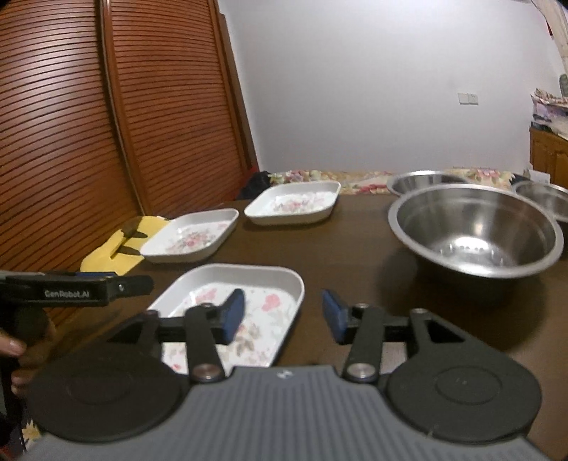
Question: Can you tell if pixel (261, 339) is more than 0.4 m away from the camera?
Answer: No.

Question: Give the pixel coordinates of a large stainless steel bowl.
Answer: (475, 230)

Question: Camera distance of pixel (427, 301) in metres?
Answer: 0.190 m.

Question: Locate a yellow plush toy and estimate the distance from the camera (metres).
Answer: Not visible.

